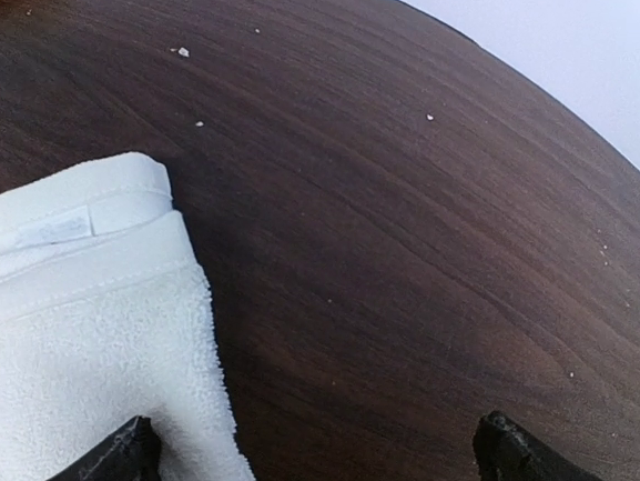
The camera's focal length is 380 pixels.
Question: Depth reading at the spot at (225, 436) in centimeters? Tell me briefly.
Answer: Its depth is about 9 centimeters.

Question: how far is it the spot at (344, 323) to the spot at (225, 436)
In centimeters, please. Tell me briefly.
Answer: About 6 centimeters apart.

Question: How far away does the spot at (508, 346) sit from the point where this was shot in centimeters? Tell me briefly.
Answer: That's 14 centimeters.

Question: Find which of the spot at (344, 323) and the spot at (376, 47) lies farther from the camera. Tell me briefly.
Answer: My answer is the spot at (376, 47).

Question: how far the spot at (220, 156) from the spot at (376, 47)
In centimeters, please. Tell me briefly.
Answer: That's roughly 14 centimeters.

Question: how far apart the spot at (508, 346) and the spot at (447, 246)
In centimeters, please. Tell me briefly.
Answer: It's about 5 centimeters.

